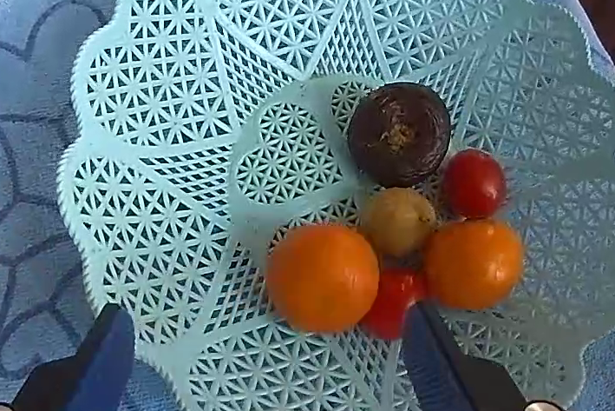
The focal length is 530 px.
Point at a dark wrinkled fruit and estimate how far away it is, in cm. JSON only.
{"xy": [401, 123], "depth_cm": 20.3}
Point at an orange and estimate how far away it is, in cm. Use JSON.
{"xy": [323, 268], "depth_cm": 17.3}
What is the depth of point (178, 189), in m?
0.200
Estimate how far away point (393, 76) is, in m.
0.241
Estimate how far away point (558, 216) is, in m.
0.199
